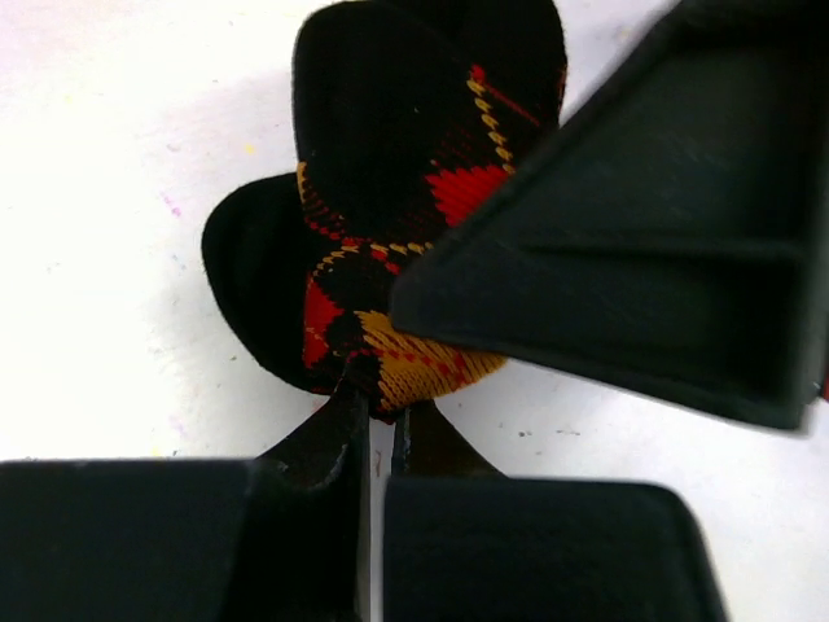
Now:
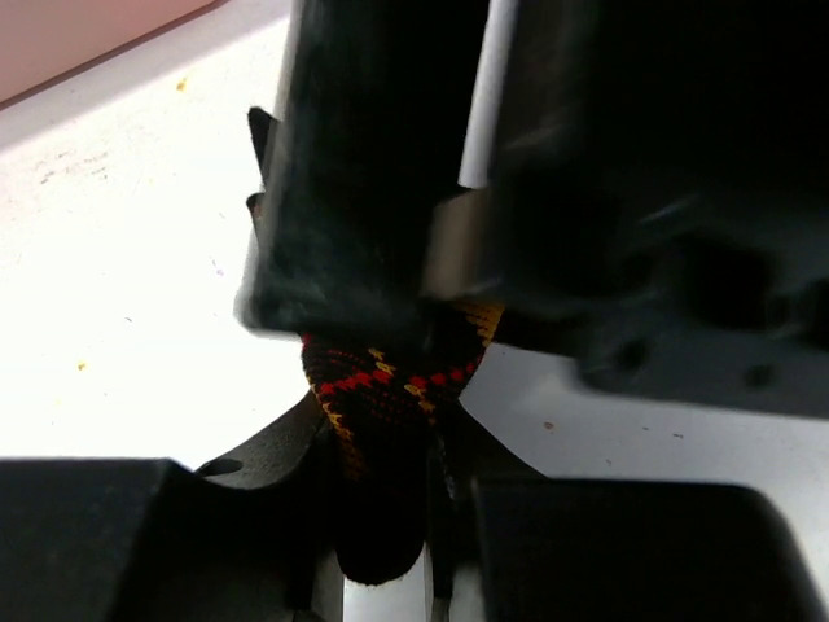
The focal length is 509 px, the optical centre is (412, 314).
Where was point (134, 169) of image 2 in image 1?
[48, 84]
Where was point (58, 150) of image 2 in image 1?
out of view
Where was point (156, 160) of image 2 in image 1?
[80, 77]
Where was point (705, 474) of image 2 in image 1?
hidden
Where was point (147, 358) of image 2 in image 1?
[95, 310]
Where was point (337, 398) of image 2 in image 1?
moved
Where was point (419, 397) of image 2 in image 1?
moved
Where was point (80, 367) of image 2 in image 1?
out of view
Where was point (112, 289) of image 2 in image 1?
[33, 229]
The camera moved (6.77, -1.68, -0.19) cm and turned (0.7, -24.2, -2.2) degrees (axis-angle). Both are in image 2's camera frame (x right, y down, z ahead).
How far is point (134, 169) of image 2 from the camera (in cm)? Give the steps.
Match in image 1: (48, 84)
Lens distortion: small
Corrected for the turn = (48, 84) rotated by (-0.7, 24.2, 2.2) degrees = (317, 122)
Parallax in x = 317 - 134 = 183 px
Pixels from centre = 317 - 412 = -95 px
Depth = (focal length * move right - pixels from centre * move ahead) / parallax = (509 * 6.77 - (-95) * (-0.19)) / 183 = (3445.93 - 18.05) / 183 = 3427.88 / 183 = 18.7 cm
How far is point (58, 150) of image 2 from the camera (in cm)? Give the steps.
Match in image 1: out of view, so can't triangulate
Depth: about 19.0 cm
